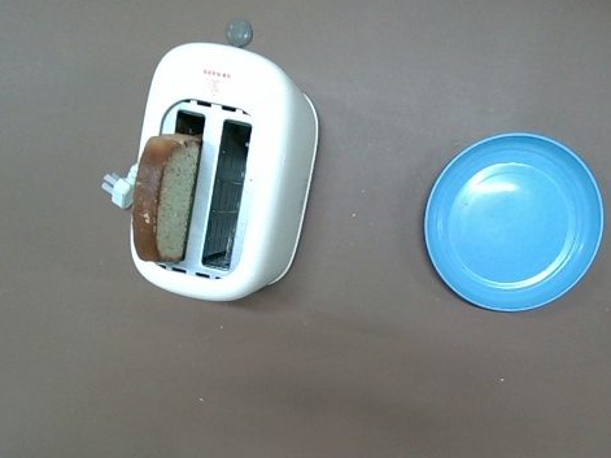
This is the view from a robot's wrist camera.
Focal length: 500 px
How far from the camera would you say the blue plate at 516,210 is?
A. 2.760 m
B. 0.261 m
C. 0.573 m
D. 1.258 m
C.
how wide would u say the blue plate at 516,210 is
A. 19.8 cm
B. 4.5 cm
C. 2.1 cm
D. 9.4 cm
A.
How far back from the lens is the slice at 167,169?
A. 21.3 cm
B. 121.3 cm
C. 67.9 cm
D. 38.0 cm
D.
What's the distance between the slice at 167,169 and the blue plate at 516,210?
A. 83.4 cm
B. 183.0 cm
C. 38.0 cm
C.
